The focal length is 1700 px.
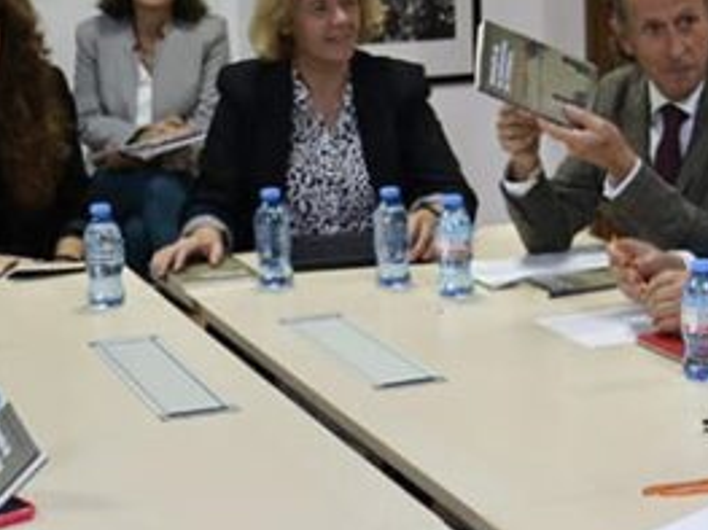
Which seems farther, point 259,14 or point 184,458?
point 259,14

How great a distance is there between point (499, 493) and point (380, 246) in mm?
1373

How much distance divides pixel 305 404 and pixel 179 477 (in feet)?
1.46

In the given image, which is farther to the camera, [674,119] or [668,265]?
[674,119]

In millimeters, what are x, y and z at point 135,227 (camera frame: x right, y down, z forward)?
(-585, -100, 4655)

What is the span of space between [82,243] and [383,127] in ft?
2.50

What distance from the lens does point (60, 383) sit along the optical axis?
2859 millimetres

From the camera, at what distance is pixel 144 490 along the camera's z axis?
7.44ft

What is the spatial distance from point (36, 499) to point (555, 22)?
4.16 m

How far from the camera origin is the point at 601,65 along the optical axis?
5831mm

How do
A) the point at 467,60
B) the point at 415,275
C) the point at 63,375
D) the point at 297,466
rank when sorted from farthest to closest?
the point at 467,60, the point at 415,275, the point at 63,375, the point at 297,466

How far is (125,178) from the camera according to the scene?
4.80 metres

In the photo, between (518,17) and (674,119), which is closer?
(674,119)

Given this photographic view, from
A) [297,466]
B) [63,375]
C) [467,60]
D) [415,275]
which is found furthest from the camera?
[467,60]

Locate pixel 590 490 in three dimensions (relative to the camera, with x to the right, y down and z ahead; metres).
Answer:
(0.30, 0.29, 2.15)

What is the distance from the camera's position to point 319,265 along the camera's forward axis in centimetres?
376

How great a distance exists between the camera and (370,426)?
2.49m

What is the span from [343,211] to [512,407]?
1.65 meters

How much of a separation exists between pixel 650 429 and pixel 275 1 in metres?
1.94

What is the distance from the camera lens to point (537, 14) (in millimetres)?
6061

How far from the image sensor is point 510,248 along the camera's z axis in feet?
12.6

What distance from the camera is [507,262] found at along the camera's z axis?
3621 mm

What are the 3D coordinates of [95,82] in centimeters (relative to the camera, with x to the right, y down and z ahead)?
(-79, -56, 533)
